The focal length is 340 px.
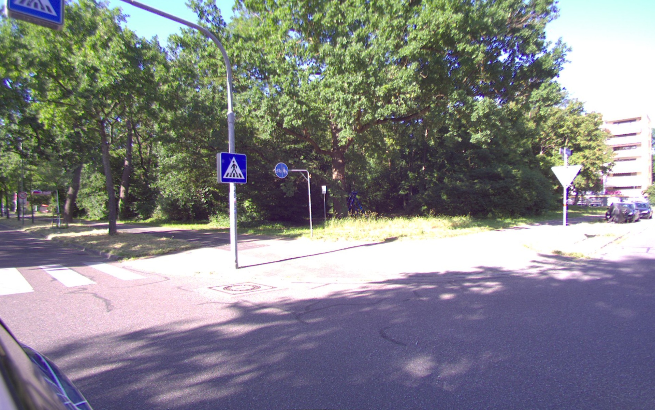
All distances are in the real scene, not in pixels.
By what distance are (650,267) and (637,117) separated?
89764mm

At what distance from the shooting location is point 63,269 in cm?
918

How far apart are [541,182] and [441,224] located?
43.6 ft

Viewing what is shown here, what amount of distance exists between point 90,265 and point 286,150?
45.2ft

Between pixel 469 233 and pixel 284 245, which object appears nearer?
pixel 284 245

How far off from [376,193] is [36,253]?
34.6 meters

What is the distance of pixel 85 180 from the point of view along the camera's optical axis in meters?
36.2

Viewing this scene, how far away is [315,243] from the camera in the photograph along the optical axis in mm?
13494

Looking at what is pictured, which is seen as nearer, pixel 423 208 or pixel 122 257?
pixel 122 257

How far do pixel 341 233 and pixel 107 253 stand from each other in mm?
9077

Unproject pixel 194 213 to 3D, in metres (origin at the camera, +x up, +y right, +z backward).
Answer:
(-0.80, -11.60, -30.92)

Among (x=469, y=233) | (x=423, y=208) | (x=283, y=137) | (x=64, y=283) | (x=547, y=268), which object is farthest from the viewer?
(x=423, y=208)

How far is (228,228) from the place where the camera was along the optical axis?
2239cm

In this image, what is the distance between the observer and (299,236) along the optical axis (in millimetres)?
15305

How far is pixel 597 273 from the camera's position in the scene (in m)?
7.53

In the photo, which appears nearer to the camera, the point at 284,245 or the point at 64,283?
the point at 64,283

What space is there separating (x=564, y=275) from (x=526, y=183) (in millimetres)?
21725

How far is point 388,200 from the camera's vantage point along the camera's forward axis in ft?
143

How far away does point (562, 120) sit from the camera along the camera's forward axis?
36515mm

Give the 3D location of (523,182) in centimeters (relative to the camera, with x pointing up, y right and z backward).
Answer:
(157, 1557, -2634)

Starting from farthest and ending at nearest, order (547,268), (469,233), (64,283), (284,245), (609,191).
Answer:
(609,191)
(469,233)
(284,245)
(547,268)
(64,283)

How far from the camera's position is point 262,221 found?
2232cm

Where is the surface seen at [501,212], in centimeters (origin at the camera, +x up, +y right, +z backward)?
(-64, 1379, -2622)
